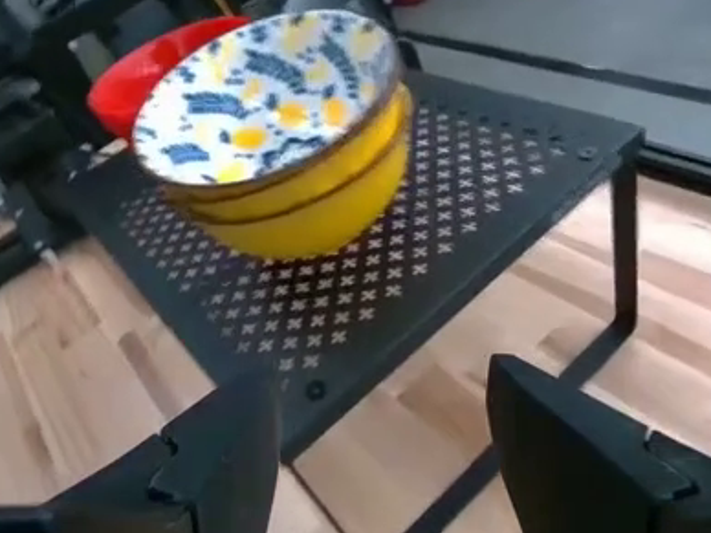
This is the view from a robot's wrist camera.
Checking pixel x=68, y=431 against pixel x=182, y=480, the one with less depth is pixel x=182, y=480.
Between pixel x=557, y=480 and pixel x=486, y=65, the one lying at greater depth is pixel x=486, y=65.
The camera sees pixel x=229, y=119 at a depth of 30.5 centimetres.
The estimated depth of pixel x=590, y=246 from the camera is 45.4 centimetres.
